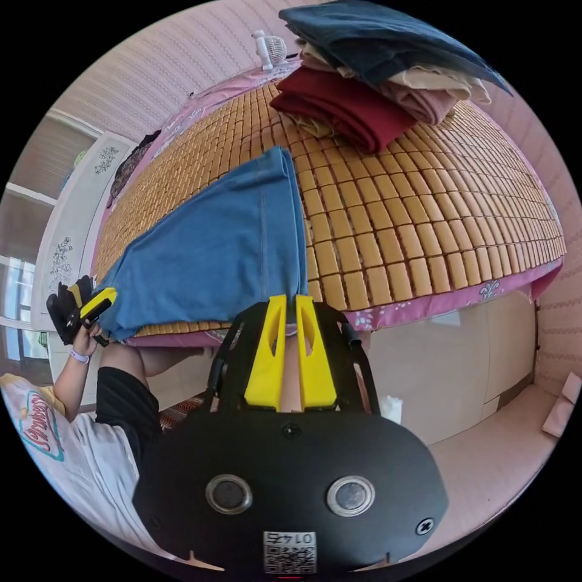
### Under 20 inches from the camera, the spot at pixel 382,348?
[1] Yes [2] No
2

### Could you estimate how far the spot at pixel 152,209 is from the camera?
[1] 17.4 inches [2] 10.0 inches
1

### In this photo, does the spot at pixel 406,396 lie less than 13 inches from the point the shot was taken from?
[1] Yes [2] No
2

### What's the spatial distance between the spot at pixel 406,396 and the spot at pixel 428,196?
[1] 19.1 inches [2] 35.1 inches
2

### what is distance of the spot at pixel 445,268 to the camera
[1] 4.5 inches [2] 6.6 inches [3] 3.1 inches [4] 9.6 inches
2

